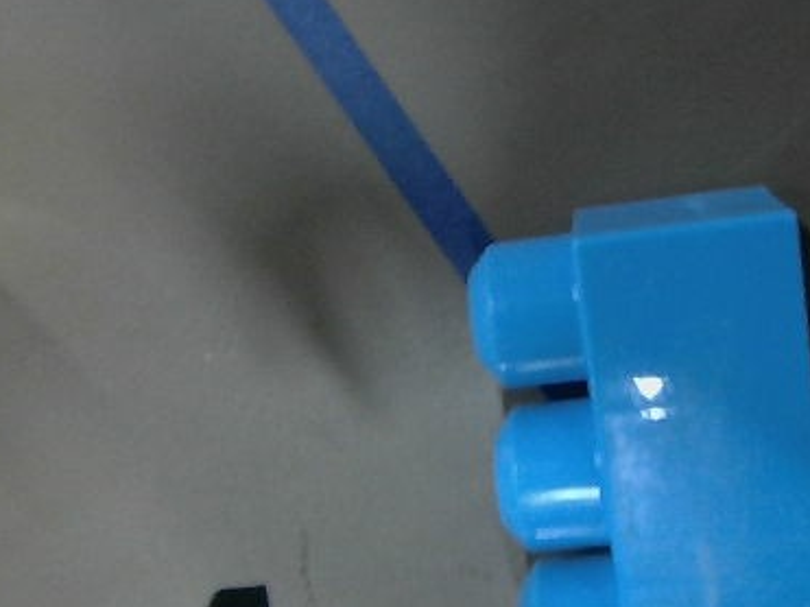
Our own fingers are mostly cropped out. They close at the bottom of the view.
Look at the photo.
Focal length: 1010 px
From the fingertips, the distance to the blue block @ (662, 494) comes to 25 millimetres.
